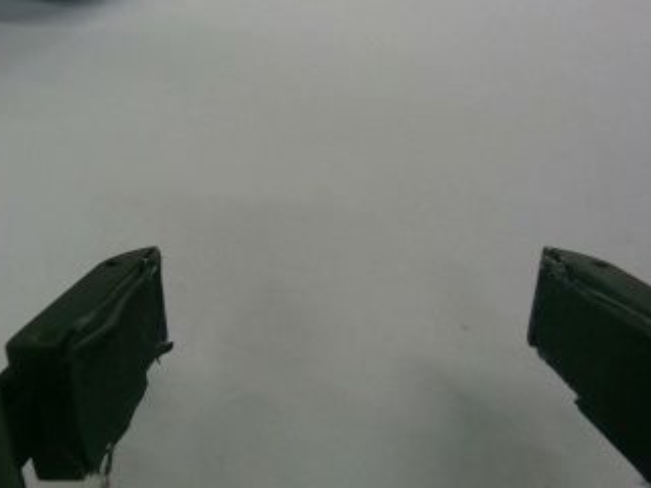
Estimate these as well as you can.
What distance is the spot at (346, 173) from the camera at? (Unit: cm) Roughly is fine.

Roughly 17 cm

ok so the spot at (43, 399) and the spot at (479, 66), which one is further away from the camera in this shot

The spot at (479, 66)

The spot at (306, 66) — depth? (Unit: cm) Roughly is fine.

Roughly 21 cm

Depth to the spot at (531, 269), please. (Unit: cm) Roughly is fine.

Roughly 15 cm

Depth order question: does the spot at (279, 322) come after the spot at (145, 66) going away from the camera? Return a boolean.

False

